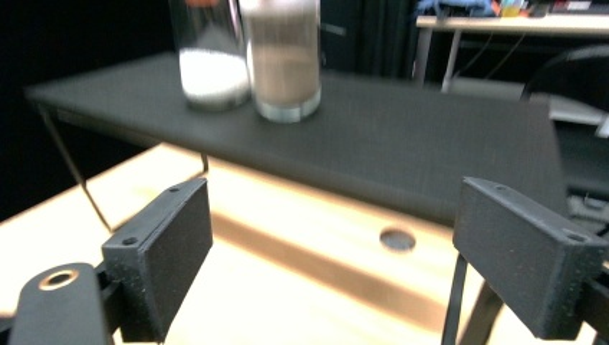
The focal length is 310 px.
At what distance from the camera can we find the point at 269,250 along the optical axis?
394 millimetres

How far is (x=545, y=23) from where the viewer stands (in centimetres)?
133.4

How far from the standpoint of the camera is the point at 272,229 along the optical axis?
1.401 ft

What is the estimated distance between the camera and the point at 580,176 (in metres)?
0.888

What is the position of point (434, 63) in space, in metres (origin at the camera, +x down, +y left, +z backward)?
(-0.733, -0.884, -2.108)

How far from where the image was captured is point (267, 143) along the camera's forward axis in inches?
9.82

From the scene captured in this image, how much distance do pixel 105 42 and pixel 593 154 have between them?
5.100 ft

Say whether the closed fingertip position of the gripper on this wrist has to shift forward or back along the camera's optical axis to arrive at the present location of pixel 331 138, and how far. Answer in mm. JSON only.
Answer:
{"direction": "forward", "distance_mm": 142}

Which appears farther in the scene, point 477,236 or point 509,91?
point 509,91

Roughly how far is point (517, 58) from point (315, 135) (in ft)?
6.937

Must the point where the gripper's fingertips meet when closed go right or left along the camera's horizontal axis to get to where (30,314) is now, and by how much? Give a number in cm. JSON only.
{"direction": "left", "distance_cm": 5.4}

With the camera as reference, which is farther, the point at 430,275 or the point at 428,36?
the point at 428,36

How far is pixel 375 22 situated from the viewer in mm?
1862

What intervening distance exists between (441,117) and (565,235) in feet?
0.800

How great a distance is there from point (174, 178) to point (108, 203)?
0.103 metres

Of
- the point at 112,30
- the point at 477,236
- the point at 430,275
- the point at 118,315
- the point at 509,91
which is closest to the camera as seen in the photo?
the point at 118,315

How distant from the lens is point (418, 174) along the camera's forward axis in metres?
0.209

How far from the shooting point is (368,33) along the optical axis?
1.911 metres

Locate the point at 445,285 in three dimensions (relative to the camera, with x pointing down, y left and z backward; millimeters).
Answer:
(126, -158, -346)

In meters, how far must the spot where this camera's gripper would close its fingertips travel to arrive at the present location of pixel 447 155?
0.152

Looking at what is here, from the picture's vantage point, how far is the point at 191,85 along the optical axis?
0.980ft

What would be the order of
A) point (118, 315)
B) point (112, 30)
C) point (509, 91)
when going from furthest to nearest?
1. point (509, 91)
2. point (112, 30)
3. point (118, 315)

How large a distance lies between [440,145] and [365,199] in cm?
8.8

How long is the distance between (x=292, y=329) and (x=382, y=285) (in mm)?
112

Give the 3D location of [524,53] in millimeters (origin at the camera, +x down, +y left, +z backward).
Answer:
(-690, -1290, -1808)

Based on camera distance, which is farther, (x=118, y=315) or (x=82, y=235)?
(x=82, y=235)

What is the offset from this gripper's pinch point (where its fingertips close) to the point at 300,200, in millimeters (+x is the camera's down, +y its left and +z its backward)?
(37, 14, -371)
